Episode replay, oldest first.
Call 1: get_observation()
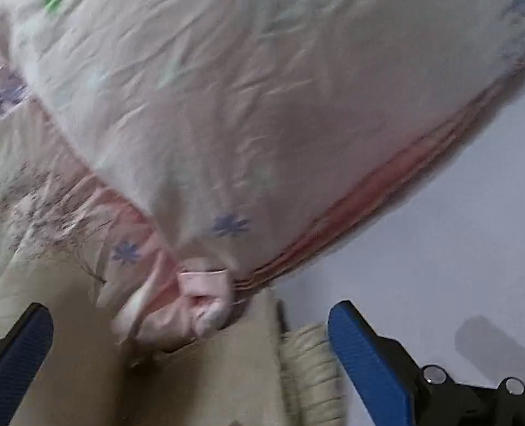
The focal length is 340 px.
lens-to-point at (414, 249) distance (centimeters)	18.7
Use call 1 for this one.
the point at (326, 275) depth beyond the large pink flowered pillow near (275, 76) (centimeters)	7.1
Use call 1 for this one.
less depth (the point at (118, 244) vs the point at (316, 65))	point at (316, 65)
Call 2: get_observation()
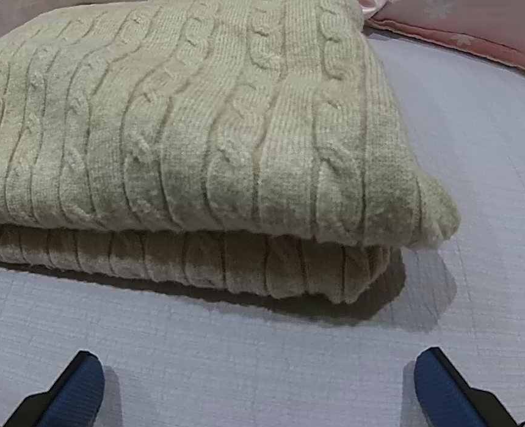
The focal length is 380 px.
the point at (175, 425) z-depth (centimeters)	9.3
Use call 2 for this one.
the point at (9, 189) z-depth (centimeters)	11.0
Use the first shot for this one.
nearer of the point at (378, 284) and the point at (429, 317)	point at (429, 317)
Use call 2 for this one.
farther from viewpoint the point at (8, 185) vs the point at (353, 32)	point at (353, 32)
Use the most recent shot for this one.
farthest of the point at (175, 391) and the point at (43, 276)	point at (43, 276)
